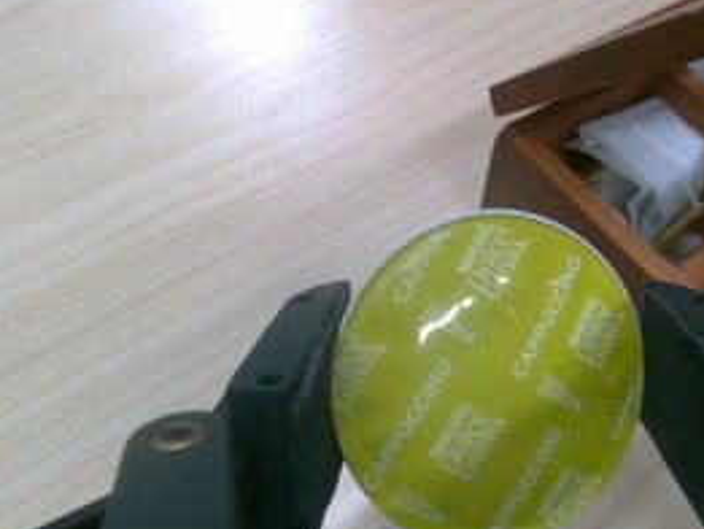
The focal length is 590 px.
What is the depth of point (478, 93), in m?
0.248
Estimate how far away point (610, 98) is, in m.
0.183
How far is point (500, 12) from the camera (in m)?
0.275
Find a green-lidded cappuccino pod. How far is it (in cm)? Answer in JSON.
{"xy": [489, 363], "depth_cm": 8.2}
